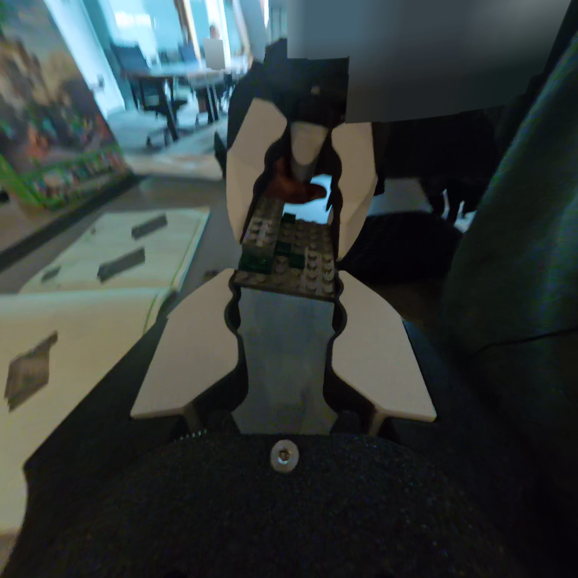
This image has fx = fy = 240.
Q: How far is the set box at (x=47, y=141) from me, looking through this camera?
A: Looks like 16 in.
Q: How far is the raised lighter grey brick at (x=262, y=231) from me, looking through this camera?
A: Looks like 5 in.
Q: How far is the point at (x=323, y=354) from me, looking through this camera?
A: Looks like 9 in.
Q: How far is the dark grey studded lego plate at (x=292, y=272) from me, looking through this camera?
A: Looks like 5 in.
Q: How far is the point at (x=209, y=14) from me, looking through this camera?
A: Looks like 165 in.
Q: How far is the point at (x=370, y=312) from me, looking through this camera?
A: Looks like 4 in.
